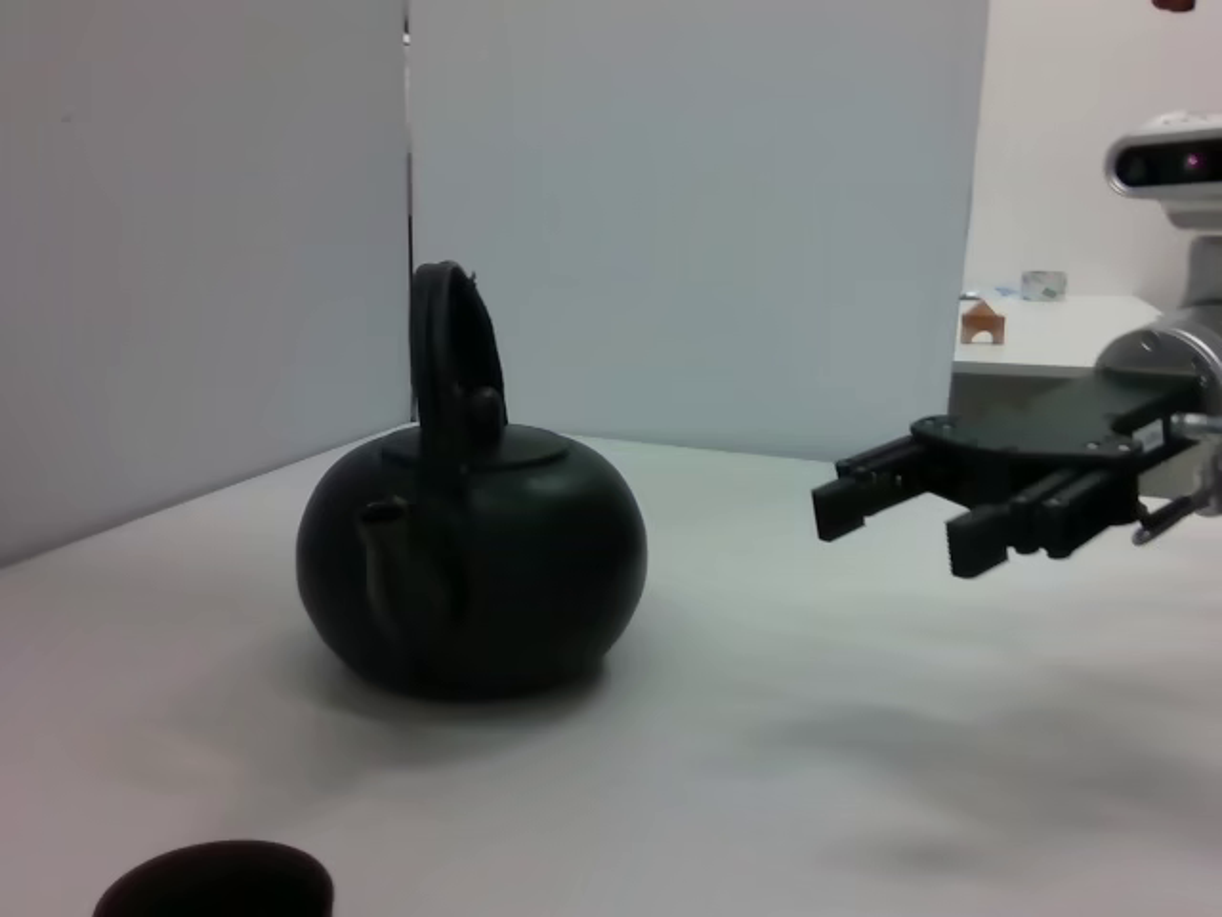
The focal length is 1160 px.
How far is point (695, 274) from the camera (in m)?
0.81
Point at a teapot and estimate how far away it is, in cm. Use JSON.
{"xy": [472, 558], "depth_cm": 38.9}
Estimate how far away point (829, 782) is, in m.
0.37
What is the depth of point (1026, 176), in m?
2.26
